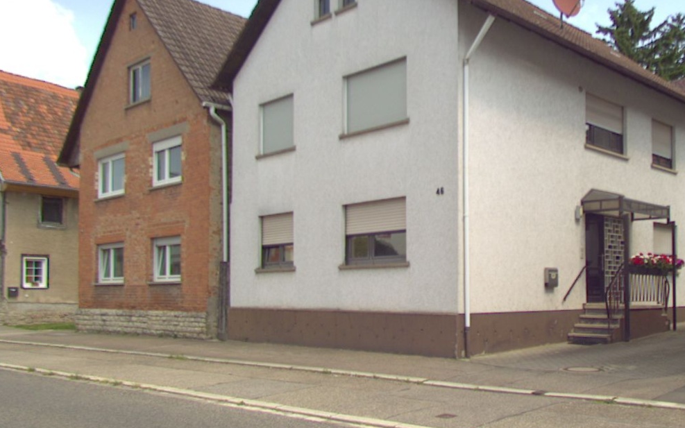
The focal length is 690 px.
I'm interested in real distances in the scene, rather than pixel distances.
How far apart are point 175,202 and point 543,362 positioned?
11889 mm

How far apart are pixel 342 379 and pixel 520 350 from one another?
414 cm

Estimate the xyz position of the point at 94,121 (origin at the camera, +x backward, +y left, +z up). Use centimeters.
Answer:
(-2446, 809, 294)

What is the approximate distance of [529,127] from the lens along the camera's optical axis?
14.0 meters

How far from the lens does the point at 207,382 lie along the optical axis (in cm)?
1123

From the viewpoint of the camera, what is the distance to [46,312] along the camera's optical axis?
3203cm

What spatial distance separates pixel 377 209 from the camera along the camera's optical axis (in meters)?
14.3

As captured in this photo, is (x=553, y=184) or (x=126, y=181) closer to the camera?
(x=553, y=184)

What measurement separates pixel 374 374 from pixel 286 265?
625cm

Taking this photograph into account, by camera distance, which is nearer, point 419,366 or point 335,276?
point 419,366

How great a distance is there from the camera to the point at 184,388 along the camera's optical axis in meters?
10.8

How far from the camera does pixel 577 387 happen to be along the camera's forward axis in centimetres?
885

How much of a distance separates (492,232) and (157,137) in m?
11.7

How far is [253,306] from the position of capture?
17.4 metres

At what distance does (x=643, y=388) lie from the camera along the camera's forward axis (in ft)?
27.8

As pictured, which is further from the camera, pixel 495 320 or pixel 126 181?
pixel 126 181

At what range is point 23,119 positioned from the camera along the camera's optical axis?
115 feet

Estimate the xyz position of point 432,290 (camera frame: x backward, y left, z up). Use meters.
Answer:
(-12.76, -1.70, -1.39)

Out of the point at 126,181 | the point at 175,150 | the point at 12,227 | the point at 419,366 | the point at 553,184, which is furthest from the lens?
the point at 12,227

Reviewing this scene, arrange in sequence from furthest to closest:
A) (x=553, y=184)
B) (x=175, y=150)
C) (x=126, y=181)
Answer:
1. (x=126, y=181)
2. (x=175, y=150)
3. (x=553, y=184)

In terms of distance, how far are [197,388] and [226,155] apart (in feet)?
30.8

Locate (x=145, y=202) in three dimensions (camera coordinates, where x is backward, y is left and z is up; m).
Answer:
(-21.41, 5.72, 0.31)

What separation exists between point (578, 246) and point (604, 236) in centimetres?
139
